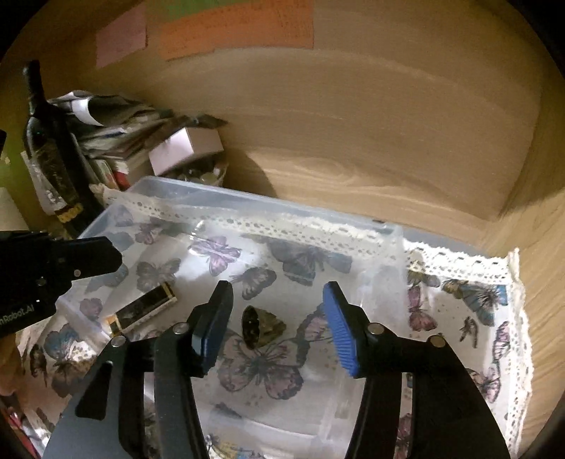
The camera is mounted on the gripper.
[request] What depth does the camera see the spot at pixel (296, 338) at? Round it.
[reply] I'd estimate 16 centimetres.
[request] Taking depth into account, what's the distance between the spot at pixel (99, 204) and the spot at pixel (203, 290)? Round it.
[reply] About 23 centimetres apart.
[request] Which object, the spot at pixel (203, 290) or the spot at pixel (179, 79), has more distance to the camera?
[reply] The spot at pixel (179, 79) sits farther back.
[request] distance camera the spot at pixel (315, 399)
Round it.
[reply] Depth: 13 centimetres.
[request] Which of these is closer to the viewer: the spot at pixel (457, 287) or the spot at pixel (99, 204)?
[reply] That's the spot at pixel (457, 287).
[request] Check: the spot at pixel (298, 107) nearer than 50 centimetres to camera? True or false?
[reply] true
